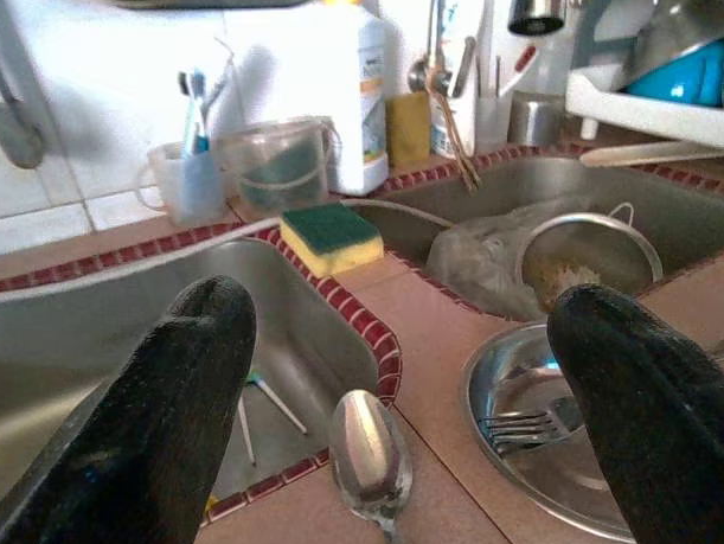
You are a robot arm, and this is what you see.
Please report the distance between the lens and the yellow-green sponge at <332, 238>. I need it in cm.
42.7 cm.
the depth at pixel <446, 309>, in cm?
36.5 cm.
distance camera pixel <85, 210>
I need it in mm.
513 mm.
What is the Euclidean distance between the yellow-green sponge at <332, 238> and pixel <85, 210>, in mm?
287 mm.
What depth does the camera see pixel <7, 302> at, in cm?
43.1 cm.
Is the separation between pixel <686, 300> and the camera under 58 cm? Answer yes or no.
Yes.
